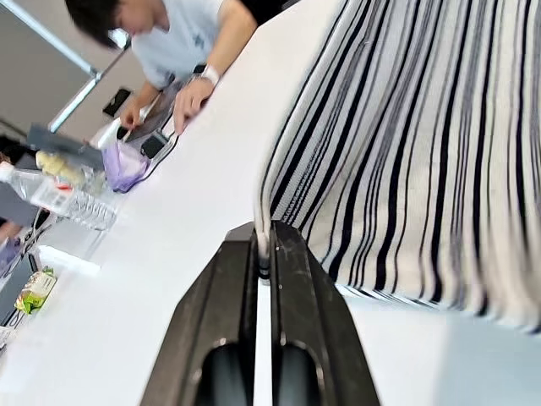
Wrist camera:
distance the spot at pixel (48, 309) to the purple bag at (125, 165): 35.8 centimetres
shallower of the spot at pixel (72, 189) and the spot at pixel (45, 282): the spot at pixel (72, 189)
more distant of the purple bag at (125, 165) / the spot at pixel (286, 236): the purple bag at (125, 165)
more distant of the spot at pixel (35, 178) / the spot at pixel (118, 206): the spot at pixel (118, 206)
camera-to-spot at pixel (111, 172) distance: 65.9 centimetres
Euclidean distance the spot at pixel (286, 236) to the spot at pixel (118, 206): 68.6 centimetres
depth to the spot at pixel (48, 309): 54.8 centimetres
